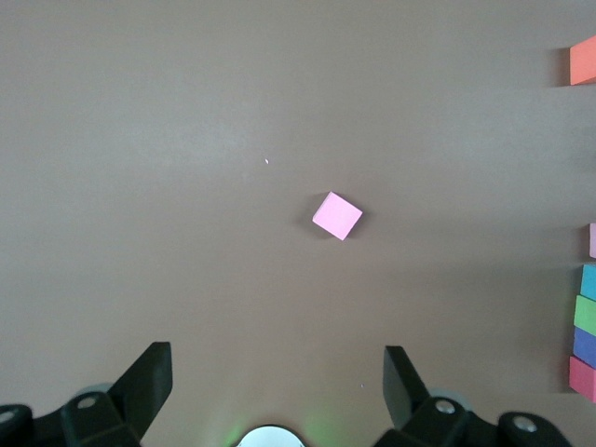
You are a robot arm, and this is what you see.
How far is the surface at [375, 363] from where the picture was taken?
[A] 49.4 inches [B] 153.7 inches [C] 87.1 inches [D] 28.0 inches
[D]
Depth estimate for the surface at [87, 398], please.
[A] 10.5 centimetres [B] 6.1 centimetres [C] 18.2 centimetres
[A]
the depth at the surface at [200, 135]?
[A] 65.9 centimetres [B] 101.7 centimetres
[A]
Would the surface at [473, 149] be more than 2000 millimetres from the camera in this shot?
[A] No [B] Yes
[A]
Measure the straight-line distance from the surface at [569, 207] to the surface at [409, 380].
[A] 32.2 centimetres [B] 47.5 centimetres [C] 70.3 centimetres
[C]
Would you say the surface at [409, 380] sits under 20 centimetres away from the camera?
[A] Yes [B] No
[A]
